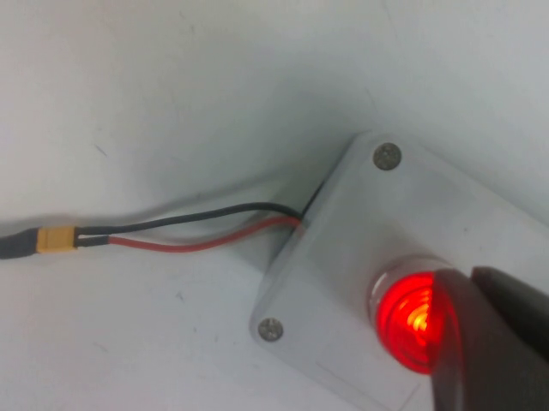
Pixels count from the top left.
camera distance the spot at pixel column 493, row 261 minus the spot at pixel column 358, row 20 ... -5.4 cm
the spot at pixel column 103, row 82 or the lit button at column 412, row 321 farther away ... the spot at pixel column 103, row 82
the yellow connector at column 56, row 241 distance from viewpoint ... 22.3 cm
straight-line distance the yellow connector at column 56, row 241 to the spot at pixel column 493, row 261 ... 17.2 cm
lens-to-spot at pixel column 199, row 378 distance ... 23.0 cm
